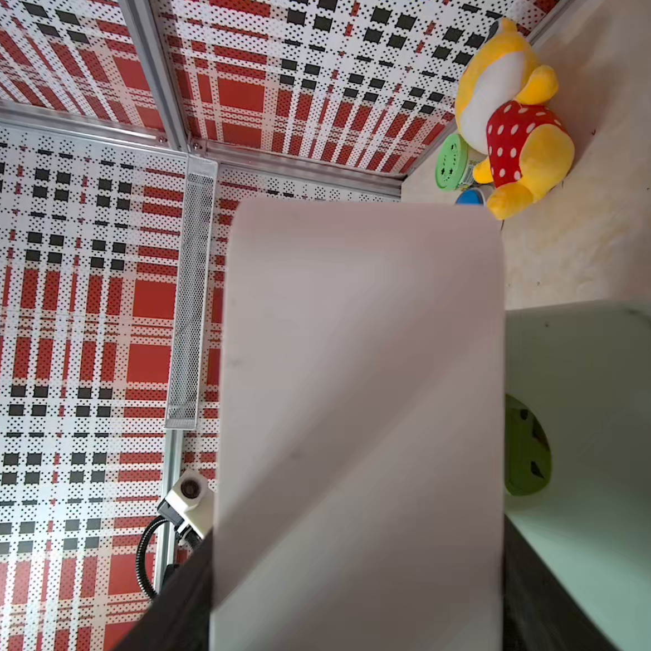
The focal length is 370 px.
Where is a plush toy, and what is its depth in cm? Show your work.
Position in the image: (509, 128)
Endpoints: (487, 41), (539, 199)
Apparent span = √((539 - 487)² + (199 - 41)²) = 166 px
Real span ≈ 16.5 cm
Distance from the camera = focal length · real span / apparent span = 370 · 16.5 / 166 = 36.8 cm
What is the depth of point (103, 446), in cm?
69.6
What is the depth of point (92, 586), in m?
0.683
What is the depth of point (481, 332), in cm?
7.5
